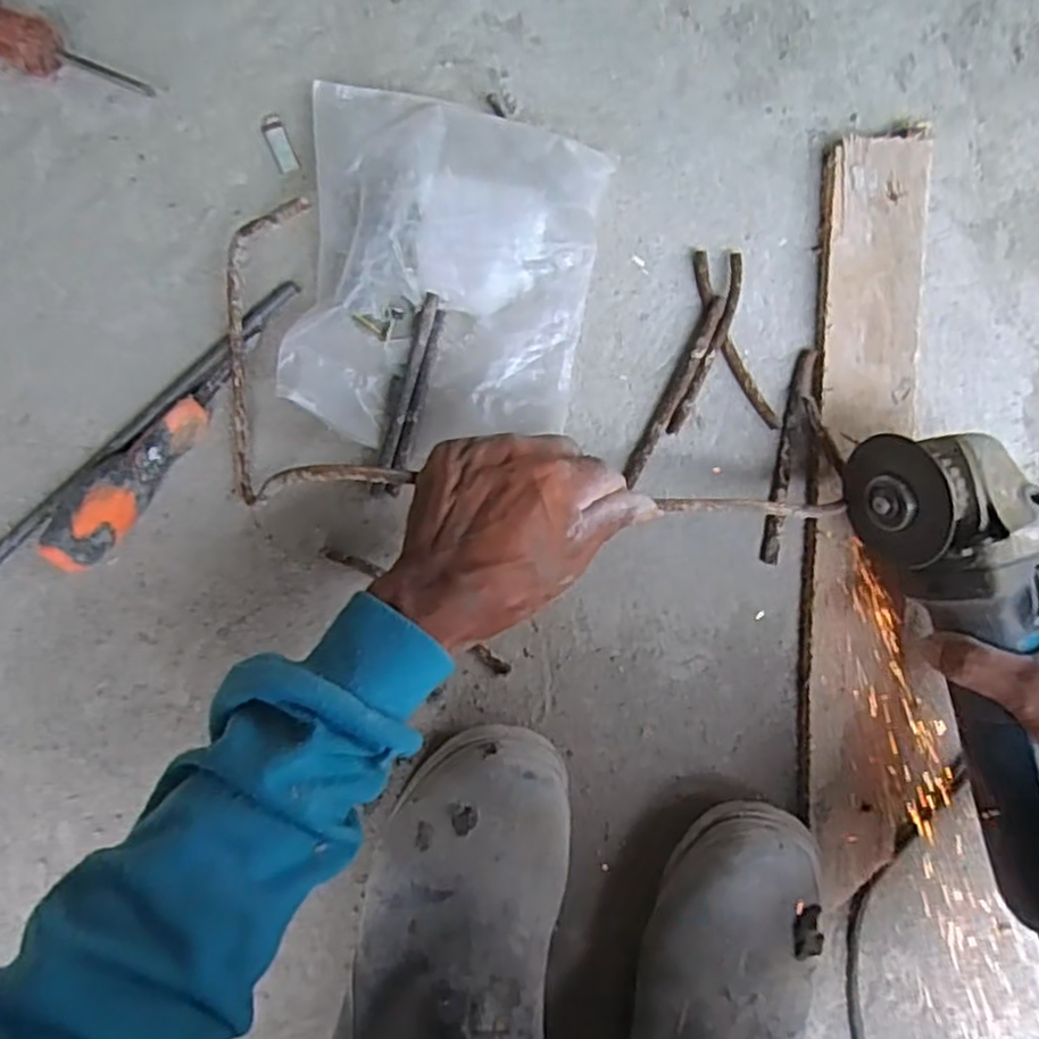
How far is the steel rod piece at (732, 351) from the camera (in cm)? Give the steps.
Edges: (728, 252), (768, 428)
Real size ≈ 11.0 cm
Apparent size = √((768 - 728)² + (428 - 252)²) = 180 px
Focal length ≈ 790 px
Depth = focal length · real size / apparent size = 790 · 11.0 / 180 = 48.3 cm
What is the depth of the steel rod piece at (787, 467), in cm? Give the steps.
Edges: (805, 347), (765, 563)
Real size ≈ 13.4 cm
Apparent size = √((805 - 765)² + (563 - 347)²) = 220 px
Depth = focal length · real size / apparent size = 790 · 13.4 / 220 = 48.1 cm
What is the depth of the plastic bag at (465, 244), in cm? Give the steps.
Edges: (472, 109), (419, 452)
Real size ≈ 19.8 cm
Apparent size = √((472 - 419)² + (452 - 109)²) = 347 px
Depth = focal length · real size / apparent size = 790 · 19.8 / 347 = 45.1 cm
